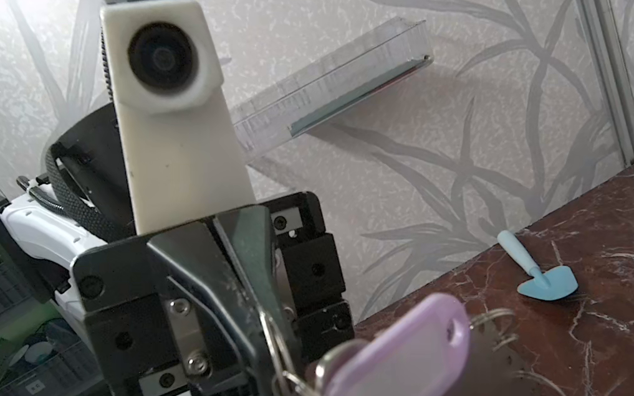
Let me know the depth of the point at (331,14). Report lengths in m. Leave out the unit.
0.72
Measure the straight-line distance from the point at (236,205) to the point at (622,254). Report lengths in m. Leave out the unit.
0.58
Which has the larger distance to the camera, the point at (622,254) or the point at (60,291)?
point at (622,254)
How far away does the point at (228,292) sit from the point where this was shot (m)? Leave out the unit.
0.12
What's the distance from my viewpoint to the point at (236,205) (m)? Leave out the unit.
0.18
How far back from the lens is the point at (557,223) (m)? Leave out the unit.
0.68
